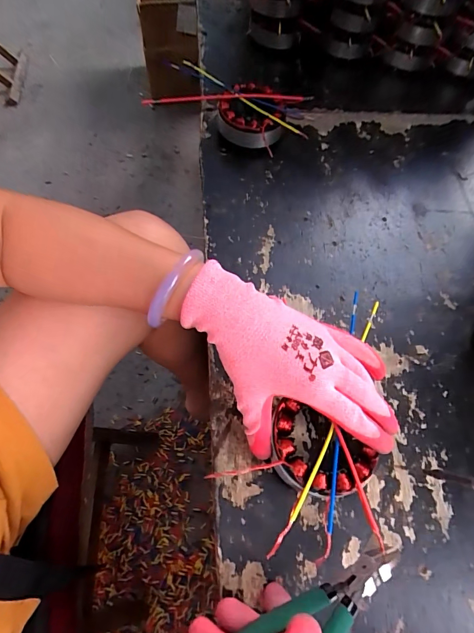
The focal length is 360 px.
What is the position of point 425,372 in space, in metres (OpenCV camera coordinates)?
(0.187, 0.056, 0.357)

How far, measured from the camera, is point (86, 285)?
0.281m

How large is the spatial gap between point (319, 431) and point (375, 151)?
38.1 cm

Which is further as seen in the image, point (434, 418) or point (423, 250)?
point (423, 250)

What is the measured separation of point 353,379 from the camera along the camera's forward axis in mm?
270

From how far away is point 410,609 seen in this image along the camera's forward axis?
27.0 centimetres

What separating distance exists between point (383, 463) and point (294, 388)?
13.2cm

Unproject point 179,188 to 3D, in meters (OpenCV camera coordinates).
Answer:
(-0.207, -0.457, 1.283)

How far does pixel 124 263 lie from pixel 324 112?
0.405 metres

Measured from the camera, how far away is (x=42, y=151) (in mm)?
1303

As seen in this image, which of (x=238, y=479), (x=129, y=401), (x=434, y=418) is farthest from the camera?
(x=129, y=401)

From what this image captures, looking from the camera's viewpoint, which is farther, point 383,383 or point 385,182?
point 385,182

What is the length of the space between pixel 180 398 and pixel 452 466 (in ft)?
2.166

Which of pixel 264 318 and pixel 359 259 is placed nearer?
pixel 264 318

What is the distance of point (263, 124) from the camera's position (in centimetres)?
44.5

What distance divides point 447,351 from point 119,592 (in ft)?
2.461

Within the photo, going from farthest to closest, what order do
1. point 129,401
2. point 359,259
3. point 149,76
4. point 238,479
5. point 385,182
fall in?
point 149,76, point 129,401, point 385,182, point 359,259, point 238,479

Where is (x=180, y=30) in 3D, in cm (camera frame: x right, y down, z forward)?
(-21.2, -107.1, 134.2)

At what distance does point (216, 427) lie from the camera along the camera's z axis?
314 millimetres

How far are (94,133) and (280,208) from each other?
1.140m

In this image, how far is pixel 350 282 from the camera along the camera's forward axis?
393mm

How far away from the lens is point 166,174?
1289 mm

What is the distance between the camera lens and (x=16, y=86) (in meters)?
1.383
